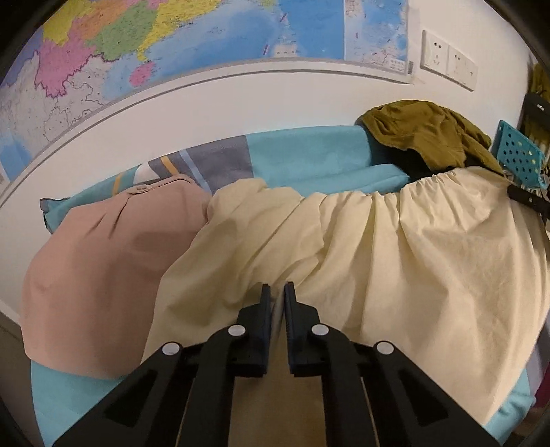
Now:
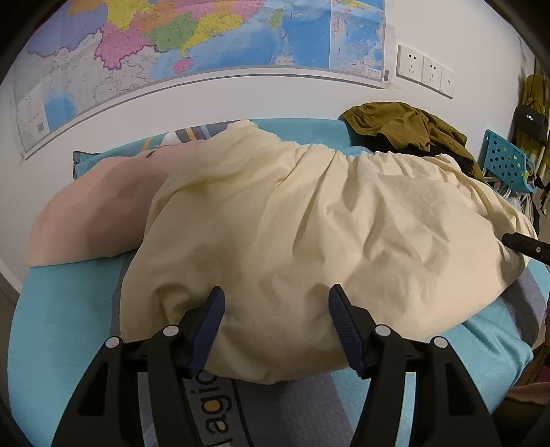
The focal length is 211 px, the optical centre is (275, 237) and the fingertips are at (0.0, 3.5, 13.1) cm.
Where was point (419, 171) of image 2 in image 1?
[469, 212]
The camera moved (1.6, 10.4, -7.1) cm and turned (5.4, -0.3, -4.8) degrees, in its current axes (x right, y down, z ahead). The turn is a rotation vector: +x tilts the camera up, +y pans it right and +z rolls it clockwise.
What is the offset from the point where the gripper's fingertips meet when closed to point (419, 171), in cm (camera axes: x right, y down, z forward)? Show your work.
Same point in image 1: (469, 212)
Lens distortion: too large to triangulate
Depth by eye: about 22.7 cm
Right of the camera: about 19.5 cm
Down from the camera: about -9.0 cm
Offset = (right, down, depth) - fingertips = (19.5, -9.0, 22.7) - (0.0, 3.5, 13.1) = (19.5, -12.5, 9.6) cm
Between the fingers? no
